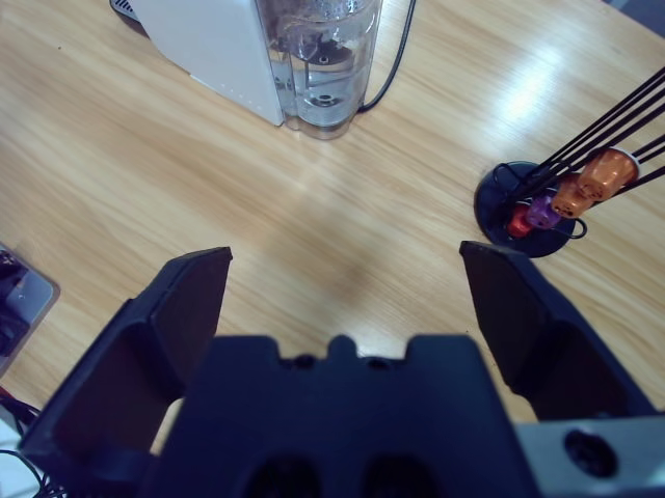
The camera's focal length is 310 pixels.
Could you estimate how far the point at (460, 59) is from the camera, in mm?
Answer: 380 millimeters
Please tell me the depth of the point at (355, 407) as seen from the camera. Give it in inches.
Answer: 1.9 inches
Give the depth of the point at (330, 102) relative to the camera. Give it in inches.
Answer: 11.5 inches
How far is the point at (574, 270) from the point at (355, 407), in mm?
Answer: 384 millimeters
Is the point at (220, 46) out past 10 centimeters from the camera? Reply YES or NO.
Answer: YES
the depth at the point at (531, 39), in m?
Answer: 0.391 meters
